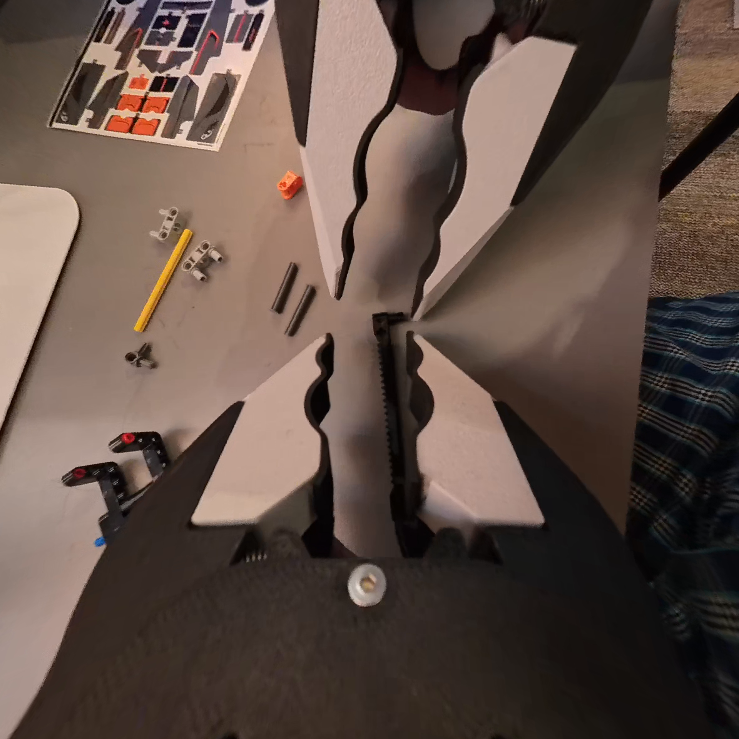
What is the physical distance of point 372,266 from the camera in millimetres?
177

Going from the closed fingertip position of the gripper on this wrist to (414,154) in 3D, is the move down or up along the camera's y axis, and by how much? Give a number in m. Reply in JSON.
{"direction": "up", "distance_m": 0.112}

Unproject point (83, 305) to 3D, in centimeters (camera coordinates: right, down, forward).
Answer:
(-19.1, -4.2, 20.7)

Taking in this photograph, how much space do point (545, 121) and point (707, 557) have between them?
15.9cm

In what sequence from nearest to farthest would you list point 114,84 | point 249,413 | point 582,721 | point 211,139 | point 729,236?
point 582,721 < point 249,413 < point 211,139 < point 114,84 < point 729,236

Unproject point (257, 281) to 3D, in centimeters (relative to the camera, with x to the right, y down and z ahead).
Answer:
(-6.8, -5.3, 18.8)

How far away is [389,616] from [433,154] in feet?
0.706

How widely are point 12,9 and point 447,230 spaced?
18.60 inches

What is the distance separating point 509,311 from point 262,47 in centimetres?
25.5

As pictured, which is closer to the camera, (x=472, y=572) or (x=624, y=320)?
(x=472, y=572)

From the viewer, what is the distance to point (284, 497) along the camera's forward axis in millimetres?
66

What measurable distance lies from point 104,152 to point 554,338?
1.085 ft

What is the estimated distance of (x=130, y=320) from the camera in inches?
7.81

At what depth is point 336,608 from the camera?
0.153ft

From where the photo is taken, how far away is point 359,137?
4.08 inches

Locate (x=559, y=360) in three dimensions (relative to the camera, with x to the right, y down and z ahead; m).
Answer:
(0.093, -0.004, 0.151)

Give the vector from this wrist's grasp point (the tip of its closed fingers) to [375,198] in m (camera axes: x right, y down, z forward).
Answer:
(0.004, -0.086, 0.032)

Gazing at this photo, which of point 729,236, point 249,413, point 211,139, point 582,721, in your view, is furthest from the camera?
point 729,236

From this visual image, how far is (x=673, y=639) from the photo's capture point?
12.3cm

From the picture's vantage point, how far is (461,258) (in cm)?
12.5

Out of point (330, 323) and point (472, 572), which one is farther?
point (330, 323)

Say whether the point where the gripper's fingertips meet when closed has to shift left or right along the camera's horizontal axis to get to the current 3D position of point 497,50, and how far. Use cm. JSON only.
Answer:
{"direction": "right", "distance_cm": 3.7}

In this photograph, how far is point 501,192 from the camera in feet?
0.354

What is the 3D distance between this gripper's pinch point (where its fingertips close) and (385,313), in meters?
0.020

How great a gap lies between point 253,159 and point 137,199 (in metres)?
0.087

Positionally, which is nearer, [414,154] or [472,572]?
[472,572]

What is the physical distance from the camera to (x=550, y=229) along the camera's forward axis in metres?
0.163
